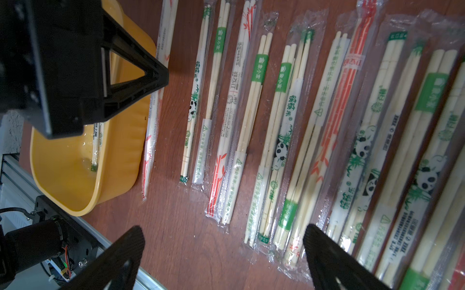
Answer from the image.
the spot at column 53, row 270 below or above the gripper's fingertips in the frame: below
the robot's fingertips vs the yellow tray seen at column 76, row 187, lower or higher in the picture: lower
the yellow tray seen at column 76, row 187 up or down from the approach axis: down
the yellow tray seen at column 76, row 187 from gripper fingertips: 26.8 centimetres
